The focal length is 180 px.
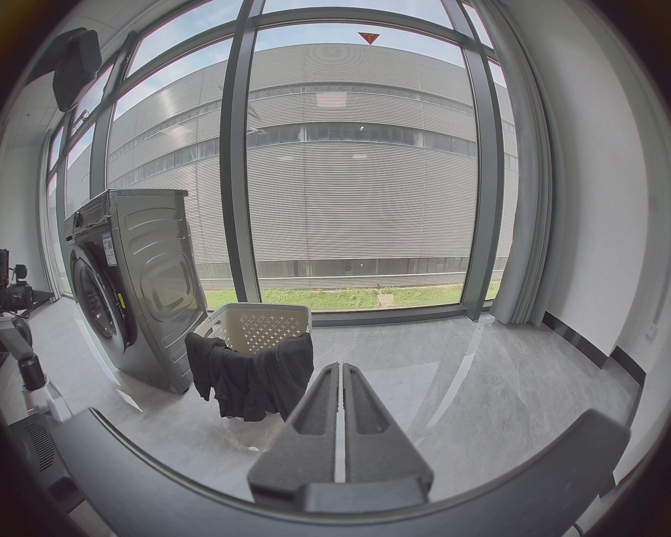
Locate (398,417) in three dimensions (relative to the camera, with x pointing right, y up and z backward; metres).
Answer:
(0.224, -0.540, -0.523)

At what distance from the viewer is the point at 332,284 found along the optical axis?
3.604 feet

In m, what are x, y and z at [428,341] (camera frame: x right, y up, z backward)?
(0.515, -0.409, -0.909)

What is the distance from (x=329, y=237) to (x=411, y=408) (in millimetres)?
901

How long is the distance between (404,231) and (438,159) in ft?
1.569

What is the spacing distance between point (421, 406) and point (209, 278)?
1349mm

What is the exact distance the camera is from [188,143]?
766mm

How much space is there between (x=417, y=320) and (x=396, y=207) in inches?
28.58

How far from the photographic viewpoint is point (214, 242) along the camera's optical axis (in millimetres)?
970

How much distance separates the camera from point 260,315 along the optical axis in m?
0.671

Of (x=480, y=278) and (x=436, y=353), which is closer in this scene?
(x=436, y=353)

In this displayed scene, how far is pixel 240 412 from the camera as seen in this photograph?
41.8 cm

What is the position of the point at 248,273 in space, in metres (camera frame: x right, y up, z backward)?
(-0.489, -0.025, -0.956)

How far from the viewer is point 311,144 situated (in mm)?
830

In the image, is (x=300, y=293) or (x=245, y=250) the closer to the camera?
(x=245, y=250)

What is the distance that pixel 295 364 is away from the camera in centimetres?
42.2

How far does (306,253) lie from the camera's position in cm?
103.2

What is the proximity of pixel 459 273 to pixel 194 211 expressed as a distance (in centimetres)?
177.1

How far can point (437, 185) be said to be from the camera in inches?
36.22

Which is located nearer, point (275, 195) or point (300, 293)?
point (275, 195)

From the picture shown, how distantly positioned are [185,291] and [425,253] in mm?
1299
